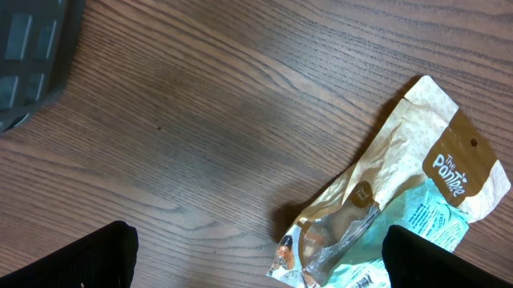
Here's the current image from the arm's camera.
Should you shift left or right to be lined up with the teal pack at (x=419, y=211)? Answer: right
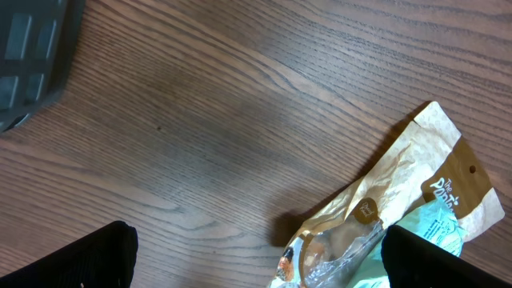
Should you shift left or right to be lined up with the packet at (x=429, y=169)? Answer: right
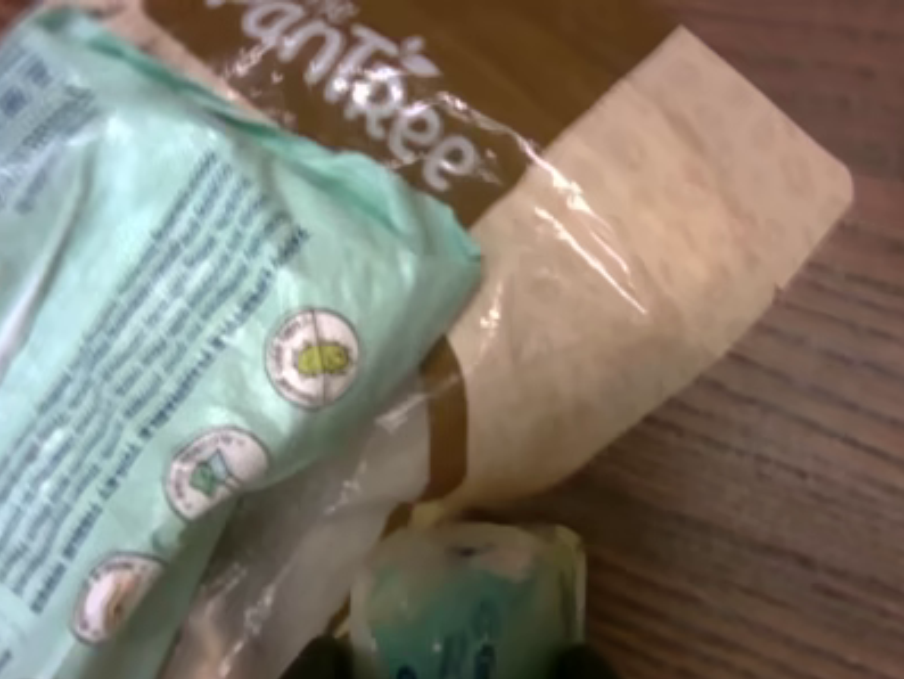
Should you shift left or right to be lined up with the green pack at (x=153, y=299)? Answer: left
